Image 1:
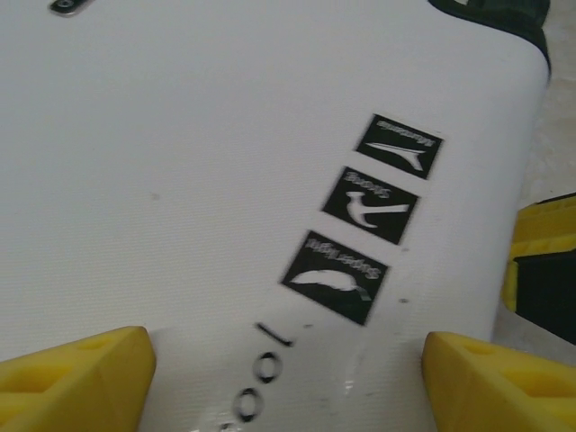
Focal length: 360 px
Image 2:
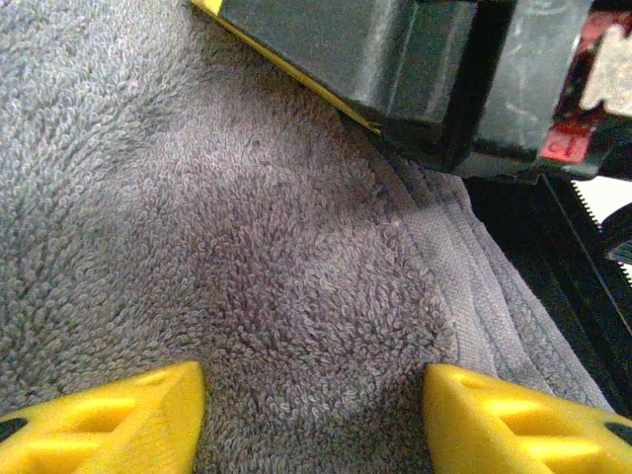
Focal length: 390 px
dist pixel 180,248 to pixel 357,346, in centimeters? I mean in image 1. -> About 6.6cm.
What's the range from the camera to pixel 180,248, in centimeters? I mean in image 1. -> About 11.9cm from the camera.
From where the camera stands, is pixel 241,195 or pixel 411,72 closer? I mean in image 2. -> Looks like pixel 411,72.
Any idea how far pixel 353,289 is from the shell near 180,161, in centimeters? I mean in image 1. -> ~7.7cm
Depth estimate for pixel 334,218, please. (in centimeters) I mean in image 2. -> That's 10.3cm.
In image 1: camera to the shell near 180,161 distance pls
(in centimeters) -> I'd estimate 13.1cm.
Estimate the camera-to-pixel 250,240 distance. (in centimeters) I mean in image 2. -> Pixel 250,240 sits about 9.8cm away.
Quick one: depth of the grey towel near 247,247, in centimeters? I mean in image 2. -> 9.8cm, roughly.
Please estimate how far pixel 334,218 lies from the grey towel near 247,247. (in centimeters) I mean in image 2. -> That's roughly 2.4cm.
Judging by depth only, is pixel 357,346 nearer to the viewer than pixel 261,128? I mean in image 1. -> Yes.
